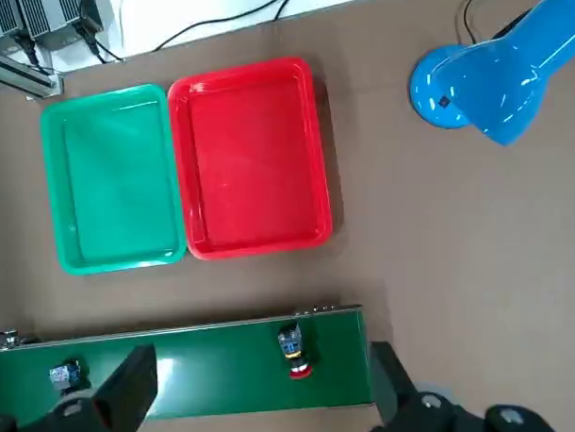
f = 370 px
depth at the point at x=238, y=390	61.9 cm
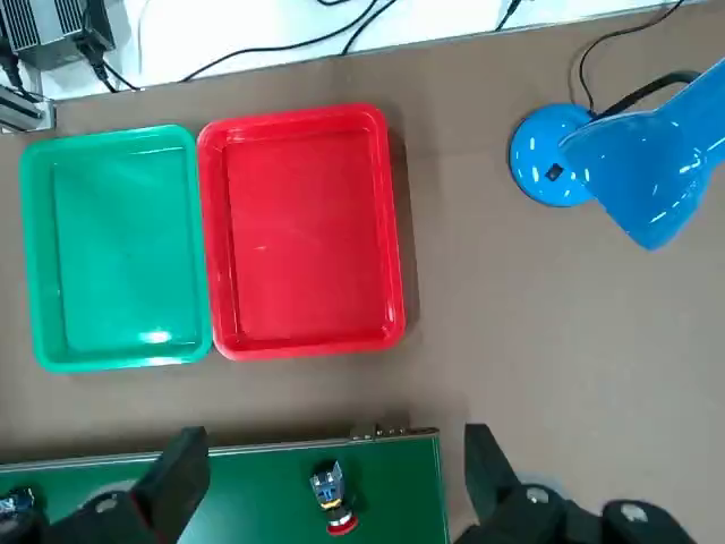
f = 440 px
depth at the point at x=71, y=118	65.0 cm
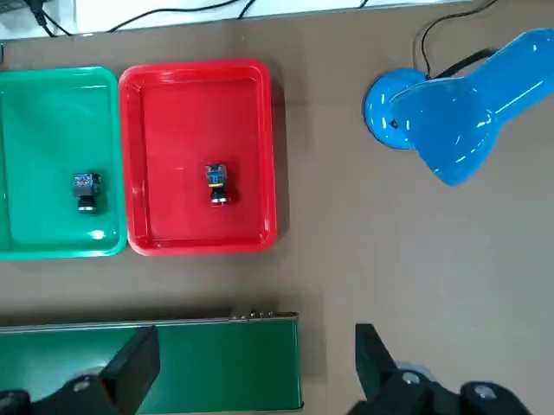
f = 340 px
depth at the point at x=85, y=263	62.3 cm
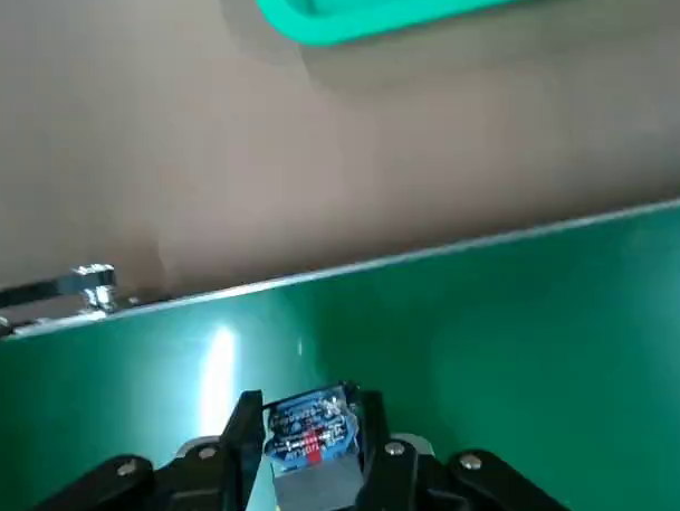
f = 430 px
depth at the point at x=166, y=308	20.7 cm
